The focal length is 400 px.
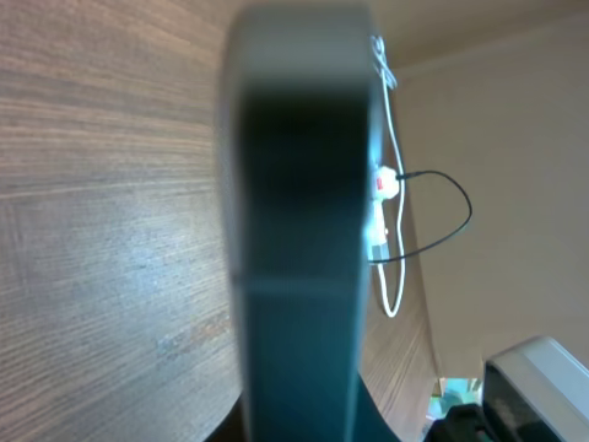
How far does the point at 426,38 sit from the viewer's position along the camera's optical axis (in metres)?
0.81

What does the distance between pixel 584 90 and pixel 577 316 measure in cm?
47.4

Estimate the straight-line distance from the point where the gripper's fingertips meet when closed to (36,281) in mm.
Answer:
153

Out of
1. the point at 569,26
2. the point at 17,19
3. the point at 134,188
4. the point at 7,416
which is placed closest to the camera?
the point at 7,416

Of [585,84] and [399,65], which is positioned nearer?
[585,84]

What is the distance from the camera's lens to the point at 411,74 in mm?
909

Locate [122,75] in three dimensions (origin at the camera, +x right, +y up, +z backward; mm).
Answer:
(-107, 90, -249)

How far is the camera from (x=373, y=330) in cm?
59.8

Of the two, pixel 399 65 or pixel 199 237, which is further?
pixel 399 65

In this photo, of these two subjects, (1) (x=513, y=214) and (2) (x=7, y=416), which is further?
(1) (x=513, y=214)

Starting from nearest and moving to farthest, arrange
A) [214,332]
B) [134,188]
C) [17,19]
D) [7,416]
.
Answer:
[7,416], [17,19], [134,188], [214,332]

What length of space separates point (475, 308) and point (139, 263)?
0.88m

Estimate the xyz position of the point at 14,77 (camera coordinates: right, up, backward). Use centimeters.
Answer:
(-13.4, 6.8, -19.3)

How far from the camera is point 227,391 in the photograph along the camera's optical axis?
28.9cm

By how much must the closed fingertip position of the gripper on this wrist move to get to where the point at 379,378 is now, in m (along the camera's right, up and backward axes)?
(0.128, -0.206, -0.504)

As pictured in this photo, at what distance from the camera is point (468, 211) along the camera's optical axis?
90.1cm

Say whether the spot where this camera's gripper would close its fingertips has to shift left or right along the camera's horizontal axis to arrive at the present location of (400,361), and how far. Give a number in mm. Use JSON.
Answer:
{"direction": "right", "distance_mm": 188}

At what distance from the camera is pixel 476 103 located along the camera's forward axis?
86.1 cm

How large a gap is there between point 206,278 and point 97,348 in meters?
0.09

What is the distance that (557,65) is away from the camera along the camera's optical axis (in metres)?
0.78

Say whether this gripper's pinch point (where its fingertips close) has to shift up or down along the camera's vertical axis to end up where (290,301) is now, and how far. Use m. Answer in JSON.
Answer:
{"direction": "up", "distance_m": 0.024}

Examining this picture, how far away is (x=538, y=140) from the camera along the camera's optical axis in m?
0.82

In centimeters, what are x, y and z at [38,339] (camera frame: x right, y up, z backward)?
(-11.7, -5.4, -18.4)

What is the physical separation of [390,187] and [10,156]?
1.603 ft

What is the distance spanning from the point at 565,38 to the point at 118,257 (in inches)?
36.41

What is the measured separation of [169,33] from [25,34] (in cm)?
11.1

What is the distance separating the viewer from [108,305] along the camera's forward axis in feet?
0.71
